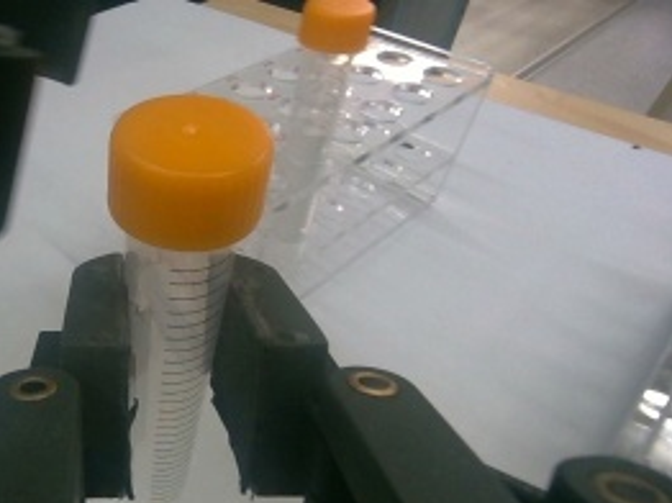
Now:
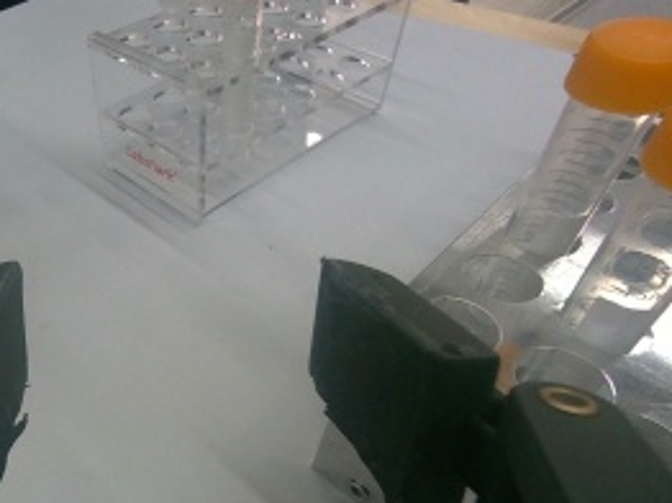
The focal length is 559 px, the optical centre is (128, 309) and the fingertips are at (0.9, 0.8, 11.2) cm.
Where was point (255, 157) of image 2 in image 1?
[311, 266]
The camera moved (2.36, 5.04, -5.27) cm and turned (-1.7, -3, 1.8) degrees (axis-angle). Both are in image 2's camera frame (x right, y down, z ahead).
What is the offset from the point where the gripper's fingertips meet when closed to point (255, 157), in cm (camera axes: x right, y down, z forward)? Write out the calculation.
In image 1: (311, 266)
Lens distortion: small
Without the rotation = (311, 266) rotated by (1.7, 3, -1.8) degrees = (343, 242)
Shift in x = 343 − 255 = 88 px
Pixels from centre = 343 − 128 = 215 px
Depth = (focal length × move right − pixels from centre × move ahead) ÷ shift = (559 × 2.36 − 215 × (-5.27)) ÷ 88 = (1319.24 − (-1133.05)) ÷ 88 = 2452.29 ÷ 88 = 27.9 cm
Right of the camera = (x − centre x) × depth ÷ focal length = (255 − 128) × 27.9 ÷ 559 = 6.3 cm
Down from the camera = (y − centre y) × depth ÷ focal length = (157 − 309) × 27.9 ÷ 559 = -7.6 cm
Offset = (right, down, depth) − fingertips = (6.3, -7.6, 27.9) − (0.9, 0.8, 11.2) = (5.4, -8.4, 16.7) cm
Would the fingertips close on that exact spot? no
